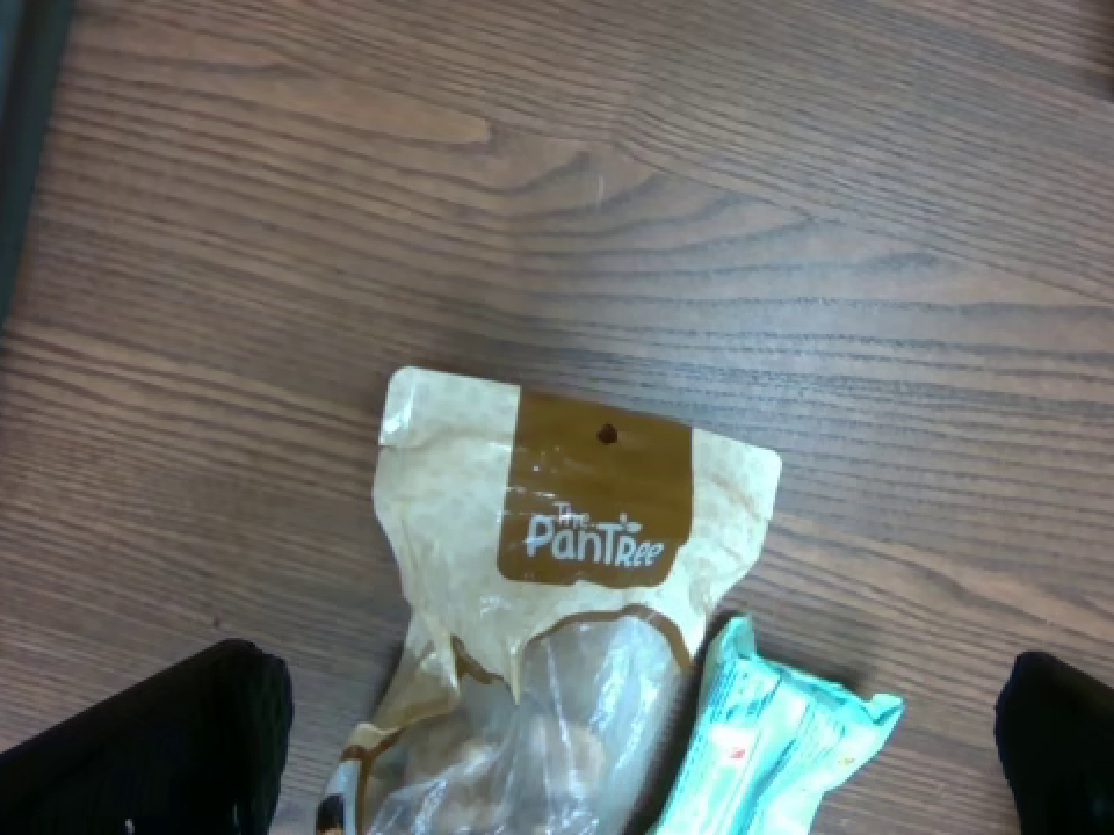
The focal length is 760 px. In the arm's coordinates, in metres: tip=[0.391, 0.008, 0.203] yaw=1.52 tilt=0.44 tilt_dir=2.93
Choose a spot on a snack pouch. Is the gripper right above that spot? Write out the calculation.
Snack pouch: pixel (574, 511)
Going straight down, the gripper lands at: (598, 511)
Gap right in the image ≈ -0.008 m
Gap up in the image ≈ 0.001 m
Image right, in the arm's axes = (cos(yaw), sin(yaw)) = (cos(1.52), sin(1.52)) = (0.051, 0.999)
Image up, in the arm's axes = (-sin(yaw), cos(yaw)) = (-0.999, 0.051)
Move = gap right × image right + gap up × image up = -0.008 × (0.051, 0.999) + 0.001 × (-0.999, 0.051) = (-0.001, -0.008) m
Goal = tip + move = (0.391, 0.008) + (-0.001, -0.008) = (0.390, 0.000) m
Length of the move = √((-0.001)² + (-0.008)²) = 0.008 m
Lined up (within 0.02 m)? 0.008 < 0.02, so yes
